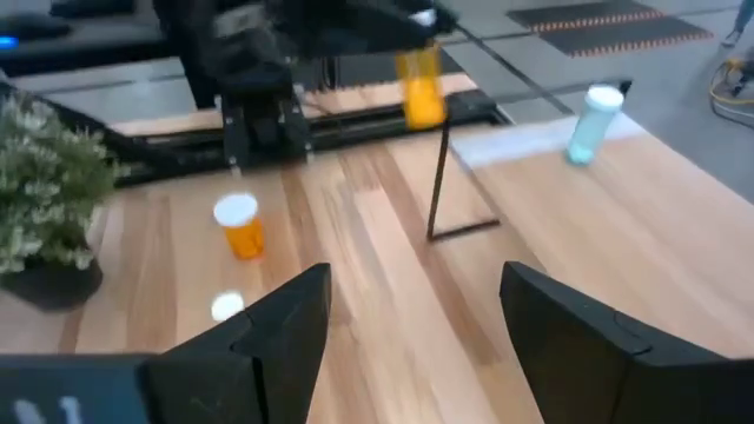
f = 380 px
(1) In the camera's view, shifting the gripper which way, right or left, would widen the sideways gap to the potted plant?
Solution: right
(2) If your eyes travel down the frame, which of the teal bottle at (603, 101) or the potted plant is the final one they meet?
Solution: the potted plant
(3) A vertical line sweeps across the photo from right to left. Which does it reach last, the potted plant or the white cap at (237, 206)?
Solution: the potted plant
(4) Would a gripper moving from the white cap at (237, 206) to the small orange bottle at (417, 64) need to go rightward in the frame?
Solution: yes
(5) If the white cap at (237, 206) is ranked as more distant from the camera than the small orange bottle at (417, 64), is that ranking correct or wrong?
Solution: correct
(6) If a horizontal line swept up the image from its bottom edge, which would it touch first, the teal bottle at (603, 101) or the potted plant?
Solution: the potted plant
